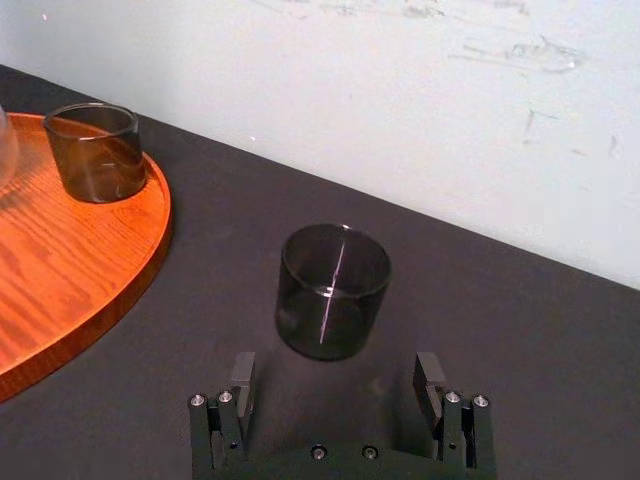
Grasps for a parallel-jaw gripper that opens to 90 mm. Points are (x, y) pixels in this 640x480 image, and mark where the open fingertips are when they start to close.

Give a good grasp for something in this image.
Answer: [[264, 274], [398, 304]]

